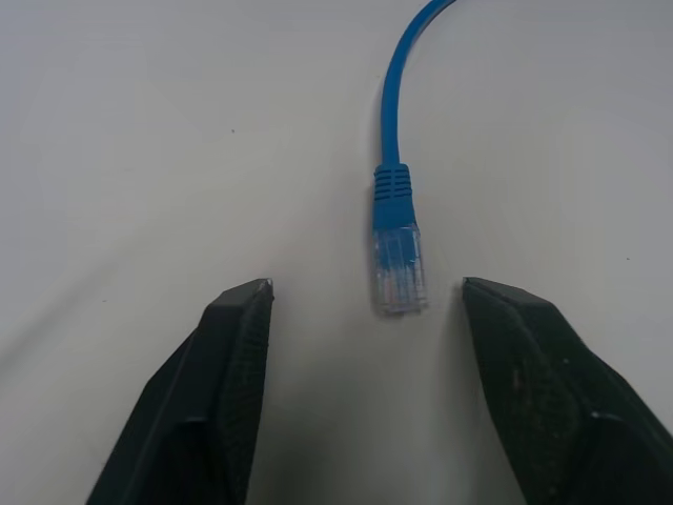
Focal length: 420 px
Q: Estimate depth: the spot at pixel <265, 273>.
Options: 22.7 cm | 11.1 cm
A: 11.1 cm
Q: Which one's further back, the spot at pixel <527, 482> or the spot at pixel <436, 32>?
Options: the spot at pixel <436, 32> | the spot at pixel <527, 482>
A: the spot at pixel <436, 32>
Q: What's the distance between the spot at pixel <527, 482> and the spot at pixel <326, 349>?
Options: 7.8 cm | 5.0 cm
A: 5.0 cm
